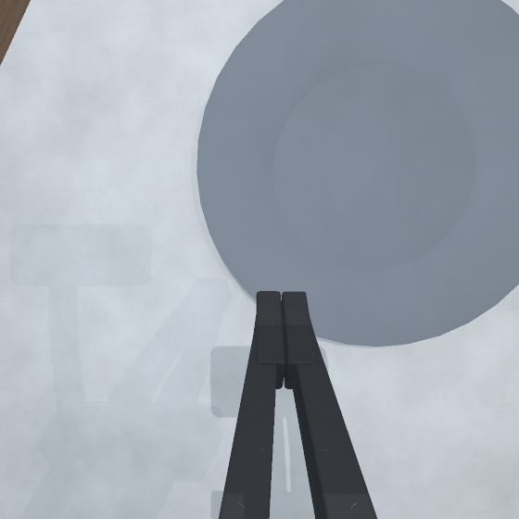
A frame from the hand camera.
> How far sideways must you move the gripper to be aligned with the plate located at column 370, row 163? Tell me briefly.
Looks like 7.0 centimetres to the right.
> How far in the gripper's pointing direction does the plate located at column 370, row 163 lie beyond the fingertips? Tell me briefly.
About 12.1 centimetres.
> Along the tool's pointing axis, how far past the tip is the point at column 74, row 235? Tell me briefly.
Roughly 10.1 centimetres ahead of the tips.
